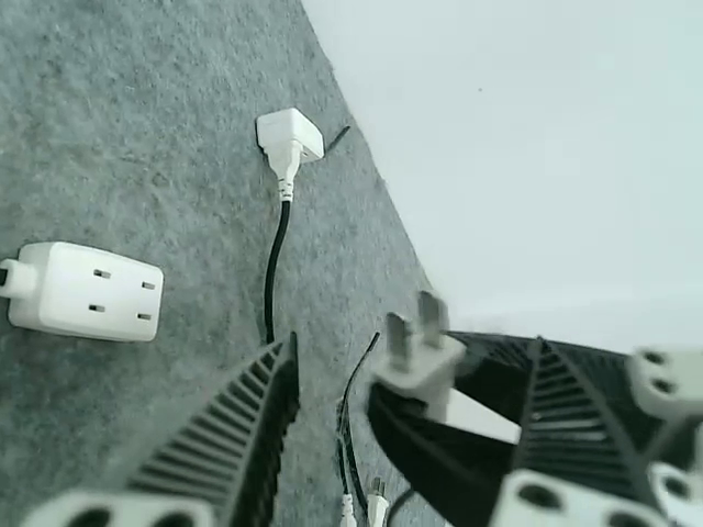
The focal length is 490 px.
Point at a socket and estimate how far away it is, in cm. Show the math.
Pixel: (84, 290)
Endpoints: (74, 335), (85, 246)
Apparent size = sqrt((85 - 74)^2 + (335 - 246)^2) = 90 px
Real size: about 3.0 cm
Distance = focal length * real size / apparent size = 490 * 3.0 / 90 = 16.3 cm
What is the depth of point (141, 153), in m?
0.22
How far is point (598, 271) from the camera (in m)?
0.67
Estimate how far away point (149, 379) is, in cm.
21.1
